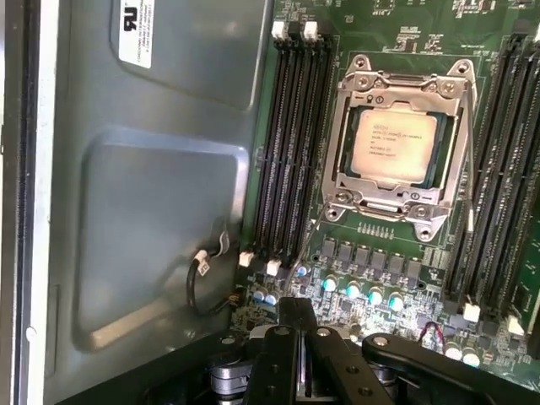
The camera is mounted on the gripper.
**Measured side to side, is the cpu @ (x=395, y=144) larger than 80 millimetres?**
No.

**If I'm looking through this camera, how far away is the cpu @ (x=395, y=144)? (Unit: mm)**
190 millimetres.

